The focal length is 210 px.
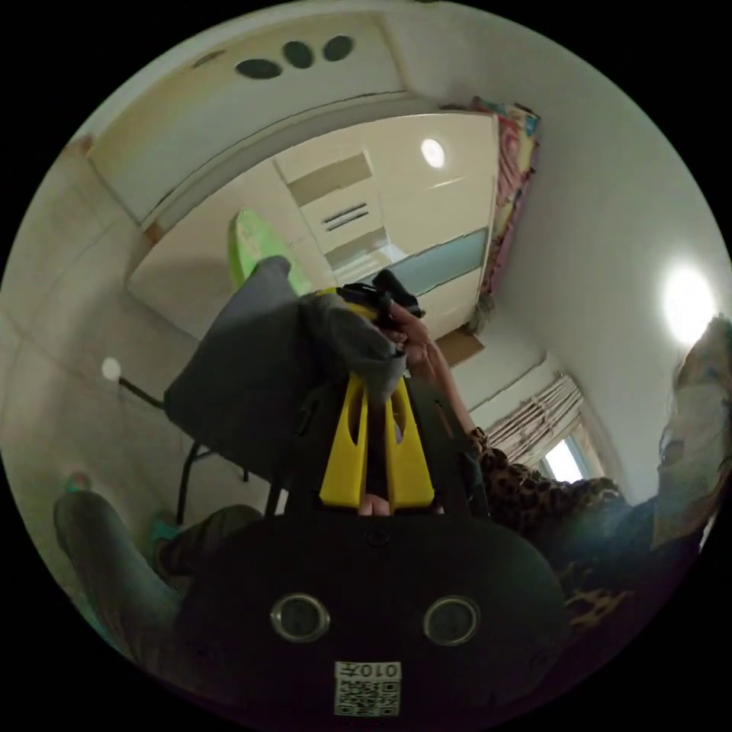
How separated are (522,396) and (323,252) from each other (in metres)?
2.849

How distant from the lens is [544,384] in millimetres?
2384

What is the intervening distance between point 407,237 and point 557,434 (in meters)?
2.856

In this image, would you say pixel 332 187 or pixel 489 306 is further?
pixel 489 306

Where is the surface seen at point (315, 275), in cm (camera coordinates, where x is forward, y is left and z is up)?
(133.1, 35.9, 66.4)

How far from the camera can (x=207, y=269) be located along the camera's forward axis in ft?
2.998

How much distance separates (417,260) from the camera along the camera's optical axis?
1.579 m

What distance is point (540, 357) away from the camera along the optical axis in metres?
2.607

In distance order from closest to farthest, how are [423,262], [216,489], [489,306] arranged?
[216,489]
[423,262]
[489,306]

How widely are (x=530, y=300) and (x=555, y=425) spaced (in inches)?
66.82

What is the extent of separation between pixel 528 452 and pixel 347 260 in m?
2.735

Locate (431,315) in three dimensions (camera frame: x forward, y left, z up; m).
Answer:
(2.333, -0.725, 0.674)

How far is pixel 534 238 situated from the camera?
1.682 metres

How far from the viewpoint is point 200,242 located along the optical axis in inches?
30.37

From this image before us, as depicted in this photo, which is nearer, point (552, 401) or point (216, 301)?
point (216, 301)

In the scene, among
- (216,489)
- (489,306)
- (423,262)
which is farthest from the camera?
(489,306)

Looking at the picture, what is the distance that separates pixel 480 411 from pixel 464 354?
0.883 meters

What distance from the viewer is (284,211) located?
89.2 cm

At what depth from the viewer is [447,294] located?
213.1cm

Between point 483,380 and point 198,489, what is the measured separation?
318.4 centimetres

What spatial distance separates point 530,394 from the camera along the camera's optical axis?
2.401 metres

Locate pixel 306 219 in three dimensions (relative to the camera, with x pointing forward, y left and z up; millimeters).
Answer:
(989, 346, 864)

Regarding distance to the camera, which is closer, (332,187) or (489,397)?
(332,187)
